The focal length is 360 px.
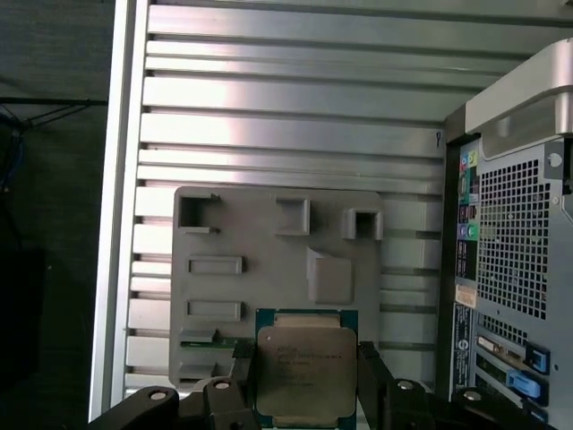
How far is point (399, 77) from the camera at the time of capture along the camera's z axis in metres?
0.38

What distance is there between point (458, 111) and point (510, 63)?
0.11m

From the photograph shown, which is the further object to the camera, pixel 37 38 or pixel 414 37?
pixel 37 38

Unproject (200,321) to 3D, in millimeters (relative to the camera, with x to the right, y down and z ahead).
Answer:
(-87, 106, 367)

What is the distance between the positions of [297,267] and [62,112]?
1165mm

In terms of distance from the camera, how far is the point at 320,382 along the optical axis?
0.15 m

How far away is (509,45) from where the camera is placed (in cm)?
38.4

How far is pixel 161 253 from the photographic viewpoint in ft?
1.24

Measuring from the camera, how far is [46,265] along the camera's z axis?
48.45 inches

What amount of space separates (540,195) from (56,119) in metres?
1.31

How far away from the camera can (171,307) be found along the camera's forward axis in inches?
14.54

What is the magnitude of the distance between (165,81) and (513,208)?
35.6cm

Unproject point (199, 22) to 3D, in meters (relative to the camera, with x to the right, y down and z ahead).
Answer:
(-0.093, -0.214, 0.385)

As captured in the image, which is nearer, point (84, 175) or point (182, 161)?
point (182, 161)

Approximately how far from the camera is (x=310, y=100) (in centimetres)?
38.3

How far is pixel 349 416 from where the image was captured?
150 mm

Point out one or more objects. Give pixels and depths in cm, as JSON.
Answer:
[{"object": "plate", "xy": [269, 242], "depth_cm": 37.1}, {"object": "cpu", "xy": [306, 371], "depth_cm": 15.0}]

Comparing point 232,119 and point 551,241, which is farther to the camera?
point 232,119
